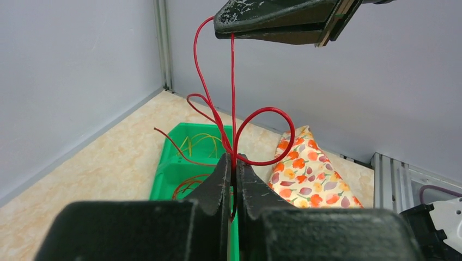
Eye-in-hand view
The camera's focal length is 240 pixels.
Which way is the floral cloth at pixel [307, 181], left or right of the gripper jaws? right
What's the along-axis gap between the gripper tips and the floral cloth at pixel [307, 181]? 17.9 cm
